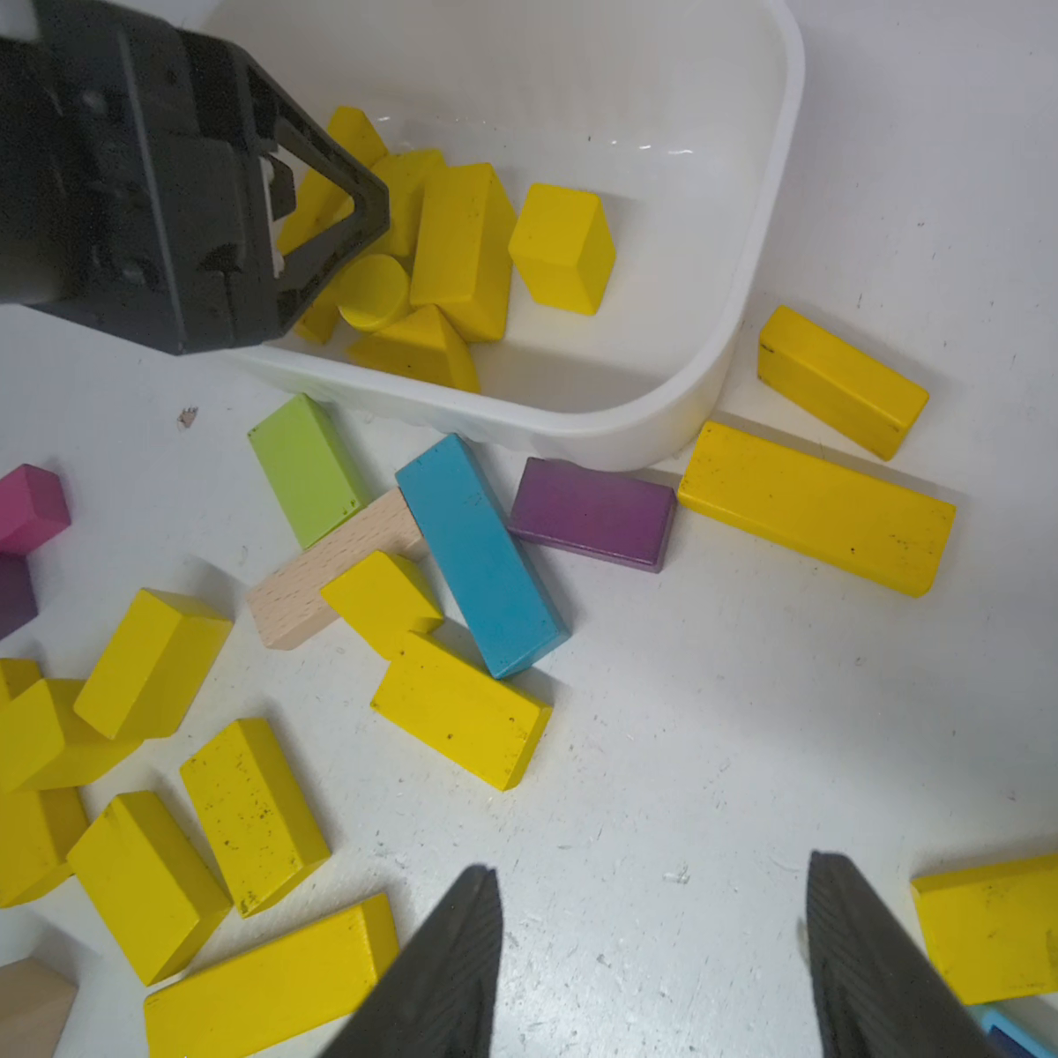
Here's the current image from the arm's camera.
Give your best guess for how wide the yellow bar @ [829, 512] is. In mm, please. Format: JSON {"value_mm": 32}
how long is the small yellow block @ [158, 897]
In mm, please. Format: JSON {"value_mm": 64}
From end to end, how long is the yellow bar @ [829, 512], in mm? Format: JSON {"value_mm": 90}
